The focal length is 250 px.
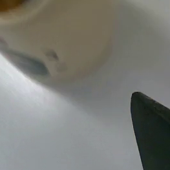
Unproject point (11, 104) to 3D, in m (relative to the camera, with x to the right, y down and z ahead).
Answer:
(-0.131, 0.034, 0.445)

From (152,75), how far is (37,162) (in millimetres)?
245

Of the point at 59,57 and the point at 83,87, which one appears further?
the point at 83,87

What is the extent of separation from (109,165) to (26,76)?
205 mm

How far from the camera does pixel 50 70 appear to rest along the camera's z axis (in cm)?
33.2

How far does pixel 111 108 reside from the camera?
44.2 centimetres

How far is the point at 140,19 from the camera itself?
47.1 centimetres

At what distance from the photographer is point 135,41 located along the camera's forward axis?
0.463 metres

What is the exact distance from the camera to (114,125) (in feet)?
1.434

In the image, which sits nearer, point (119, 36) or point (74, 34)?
point (74, 34)

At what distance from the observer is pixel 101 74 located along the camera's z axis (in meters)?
0.453

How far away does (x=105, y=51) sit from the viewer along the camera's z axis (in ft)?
1.508

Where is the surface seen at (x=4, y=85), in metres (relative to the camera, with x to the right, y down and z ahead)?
(-0.146, 0.001, 0.451)

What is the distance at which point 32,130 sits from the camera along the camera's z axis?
43.7 centimetres

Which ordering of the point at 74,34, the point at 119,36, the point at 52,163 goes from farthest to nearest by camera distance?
the point at 119,36
the point at 52,163
the point at 74,34

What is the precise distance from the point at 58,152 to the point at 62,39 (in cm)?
25.0

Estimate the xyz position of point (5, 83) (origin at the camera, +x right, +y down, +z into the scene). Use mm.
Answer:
(-144, -4, 452)

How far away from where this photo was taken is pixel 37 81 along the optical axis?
0.445 m

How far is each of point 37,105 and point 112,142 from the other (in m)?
0.142

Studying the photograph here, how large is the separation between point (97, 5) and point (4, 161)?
0.322 meters

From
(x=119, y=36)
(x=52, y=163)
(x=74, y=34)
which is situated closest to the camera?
(x=74, y=34)

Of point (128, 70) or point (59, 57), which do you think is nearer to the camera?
point (59, 57)

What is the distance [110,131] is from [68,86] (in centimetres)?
10.4
